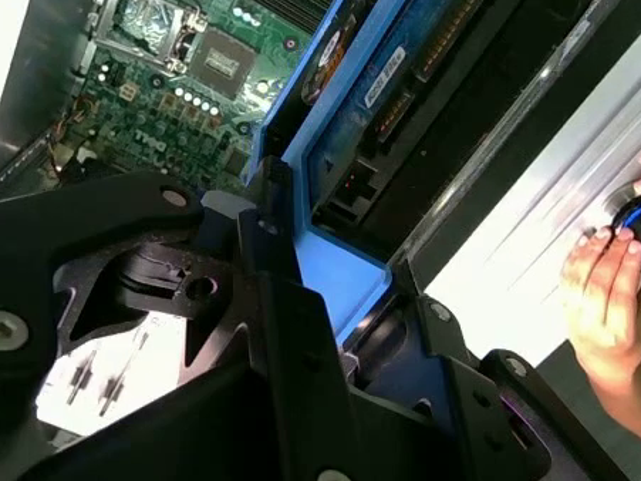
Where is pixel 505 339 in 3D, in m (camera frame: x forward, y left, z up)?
(0.591, -0.191, -0.103)

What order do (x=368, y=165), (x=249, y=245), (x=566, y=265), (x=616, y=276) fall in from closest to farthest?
1. (x=249, y=245)
2. (x=368, y=165)
3. (x=616, y=276)
4. (x=566, y=265)

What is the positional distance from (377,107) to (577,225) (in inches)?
17.90

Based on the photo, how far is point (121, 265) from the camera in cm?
9.9

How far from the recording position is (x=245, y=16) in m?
0.40

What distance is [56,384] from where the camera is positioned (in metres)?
0.58

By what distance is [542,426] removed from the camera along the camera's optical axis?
0.11 m

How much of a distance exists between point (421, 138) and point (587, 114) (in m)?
0.41

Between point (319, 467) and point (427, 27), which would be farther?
point (427, 27)

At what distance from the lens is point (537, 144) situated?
0.30 metres

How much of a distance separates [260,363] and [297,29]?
370 mm

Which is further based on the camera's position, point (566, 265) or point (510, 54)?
point (566, 265)

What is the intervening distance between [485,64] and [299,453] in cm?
9.3

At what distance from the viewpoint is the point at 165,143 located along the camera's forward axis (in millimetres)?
450

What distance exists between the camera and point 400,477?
80mm

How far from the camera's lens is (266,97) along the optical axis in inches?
17.16

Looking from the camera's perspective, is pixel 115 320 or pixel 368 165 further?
pixel 368 165

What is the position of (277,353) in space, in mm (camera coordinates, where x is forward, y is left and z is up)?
(81, 6, -16)

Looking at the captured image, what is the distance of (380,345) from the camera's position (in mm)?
132

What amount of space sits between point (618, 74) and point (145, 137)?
380 mm

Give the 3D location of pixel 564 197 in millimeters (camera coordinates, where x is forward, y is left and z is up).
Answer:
(513, -217, 38)

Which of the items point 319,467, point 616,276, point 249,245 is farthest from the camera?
point 616,276

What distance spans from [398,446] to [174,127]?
0.40 meters
